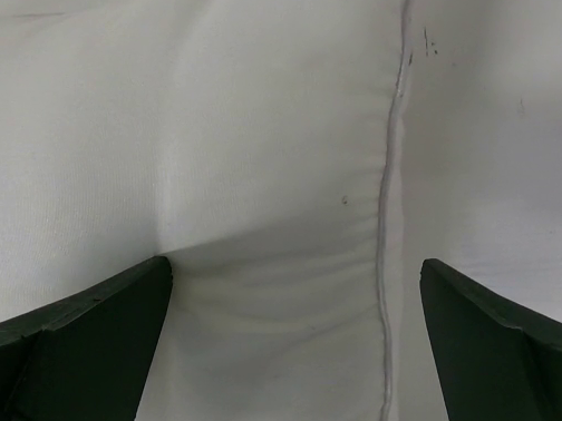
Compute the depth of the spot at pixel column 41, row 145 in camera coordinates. 16.4 cm
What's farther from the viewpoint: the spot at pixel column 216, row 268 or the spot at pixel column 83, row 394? the spot at pixel column 216, row 268
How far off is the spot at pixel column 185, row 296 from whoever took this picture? 16.0 cm
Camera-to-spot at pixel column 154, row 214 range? 15.7 cm
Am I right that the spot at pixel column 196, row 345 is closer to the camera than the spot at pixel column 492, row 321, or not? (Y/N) N
